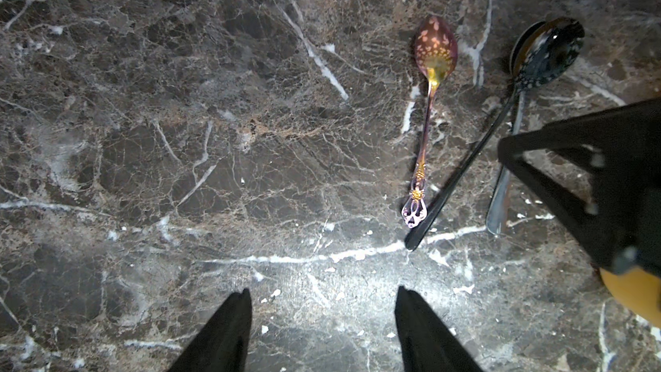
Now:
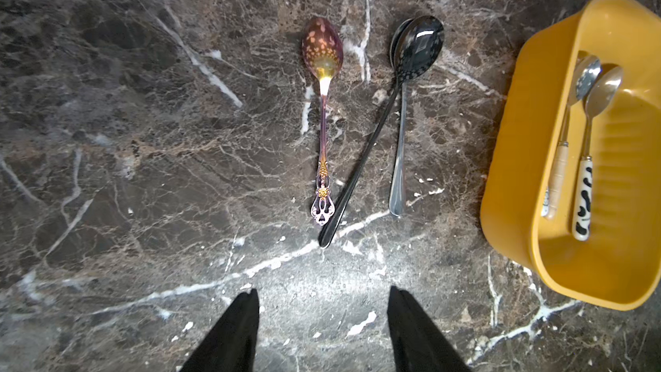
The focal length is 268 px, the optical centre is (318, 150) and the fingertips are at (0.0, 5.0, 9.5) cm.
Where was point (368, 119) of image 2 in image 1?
[475, 126]
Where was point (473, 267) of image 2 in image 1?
[581, 312]
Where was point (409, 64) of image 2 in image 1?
[534, 71]
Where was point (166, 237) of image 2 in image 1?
[268, 209]
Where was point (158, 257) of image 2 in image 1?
[259, 226]
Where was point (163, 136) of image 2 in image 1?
[276, 119]
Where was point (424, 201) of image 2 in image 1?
[528, 225]
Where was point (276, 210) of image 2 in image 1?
[367, 204]
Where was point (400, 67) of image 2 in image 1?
[521, 74]
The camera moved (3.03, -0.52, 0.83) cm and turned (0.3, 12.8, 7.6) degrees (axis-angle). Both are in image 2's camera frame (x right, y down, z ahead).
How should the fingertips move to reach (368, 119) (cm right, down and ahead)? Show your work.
In image 1: (475, 126)
Lens distortion: small
With the camera's turn undone = (475, 126) rotated by (-0.3, -12.8, -7.6) degrees = (399, 115)
Shift in x = 399 − 368 = 31 px
Pixels from centre = 399 − 318 = 81 px
Depth = (focal length × move right − pixels from centre × move ahead) / shift = (268 × 3.03 − 81 × 0.83) / 31 = (812.04 − 67.23) / 31 = 744.81 / 31 = 24.0 cm
Right of the camera ≈ 4.5 cm
Down from the camera ≈ -2.6 cm
From the fingertips = (right, down, depth) − fingertips = (4.5, -2.6, 24.0) − (0.0, 5.0, 9.5) = (4.5, -7.6, 14.5) cm
Between the fingers? no
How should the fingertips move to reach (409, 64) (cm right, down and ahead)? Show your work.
In image 1: (534, 71)
Lens distortion: small
With the camera's turn undone = (534, 71) rotated by (-0.3, -12.8, -7.6) degrees = (439, 62)
Shift in x = 439 − 409 = 30 px
Pixels from centre = 439 − 318 = 121 px
Depth = (focal length × move right − pixels from centre × move ahead) / shift = (268 × 3.03 − 121 × 0.83) / 30 = (812.04 − 100.43) / 30 = 711.61 / 30 = 23.7 cm
Right of the camera ≈ 8.1 cm
Down from the camera ≈ -7.1 cm
From the fingertips = (right, down, depth) − fingertips = (8.1, -7.1, 23.7) − (0.0, 5.0, 9.5) = (8.1, -12.1, 14.2) cm
Between the fingers? no
